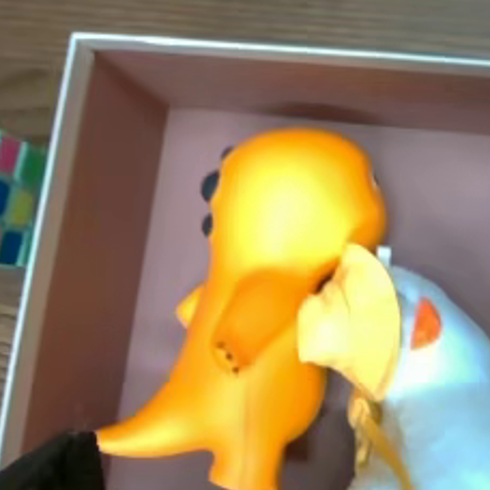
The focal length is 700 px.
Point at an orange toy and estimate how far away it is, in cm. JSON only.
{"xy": [233, 409], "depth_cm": 24.8}
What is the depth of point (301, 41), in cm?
33.0
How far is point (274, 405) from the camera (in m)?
0.248
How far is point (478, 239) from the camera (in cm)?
30.0
